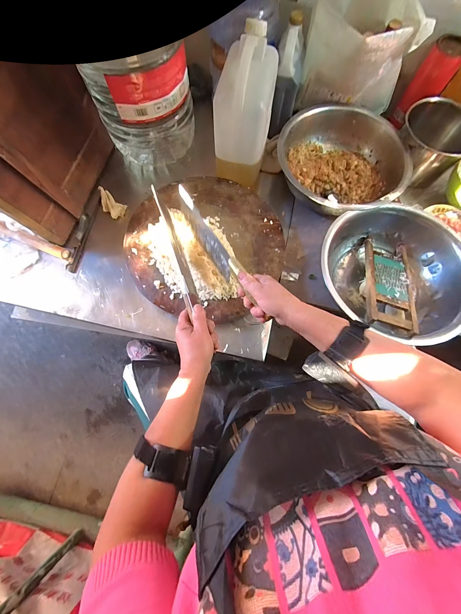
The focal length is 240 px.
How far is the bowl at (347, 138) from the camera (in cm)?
66.6
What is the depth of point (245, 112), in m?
0.517
